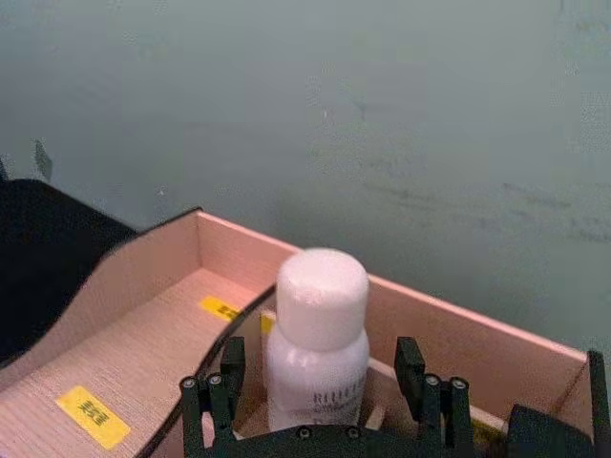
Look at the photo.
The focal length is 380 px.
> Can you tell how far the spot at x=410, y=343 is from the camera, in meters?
Around 0.155m.
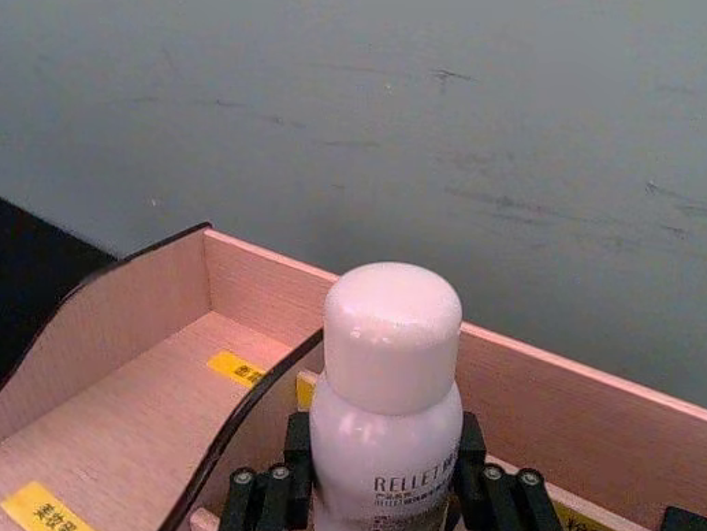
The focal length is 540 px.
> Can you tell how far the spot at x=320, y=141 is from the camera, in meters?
Around 0.337m.
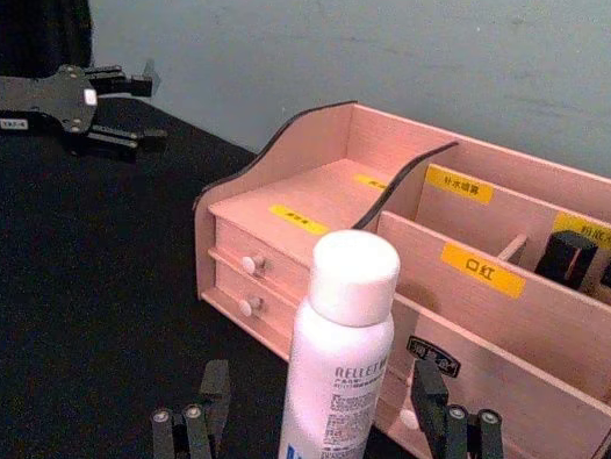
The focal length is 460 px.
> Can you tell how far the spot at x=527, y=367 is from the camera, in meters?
Around 0.213m.
